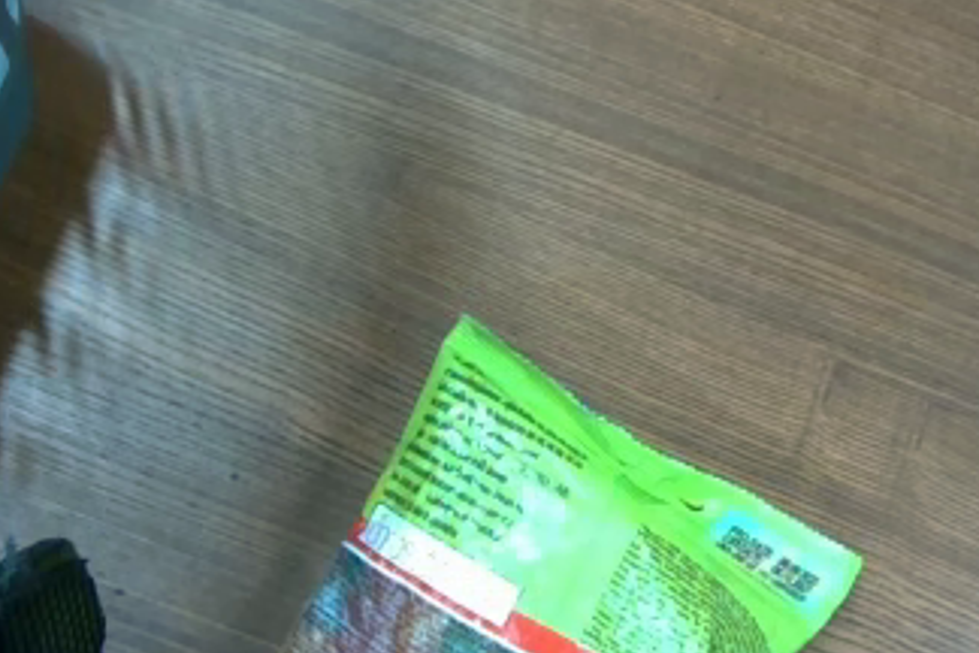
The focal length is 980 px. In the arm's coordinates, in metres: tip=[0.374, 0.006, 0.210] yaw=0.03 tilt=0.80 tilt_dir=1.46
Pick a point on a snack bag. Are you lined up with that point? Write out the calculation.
Snack bag: pixel (572, 594)
Spot straight below the gripper: (486, 589)
Gap right in the image ≈ 0.023 m
Gap up in the image ≈ -0.002 m
Image right, in the arm's axes = (cos(yaw), sin(yaw)) = (cos(0.03), sin(0.03)) = (1.000, 0.030)
Image up, in the arm's axes = (-sin(yaw), cos(yaw)) = (-0.030, 1.000)
Move = gap right × image right + gap up × image up = 0.023 × (1.000, 0.030) + (-0.002) × (-0.030, 1.000) = (0.023, -0.001) m
New position = tip + move = (0.374, 0.006) + (0.023, -0.001) = (0.397, 0.005) m
Length of the move = √(0.023² + (-0.001)²) = 0.023 m
Lined up (within 0.02 m)? 0.023 ≥ 0.02, so no
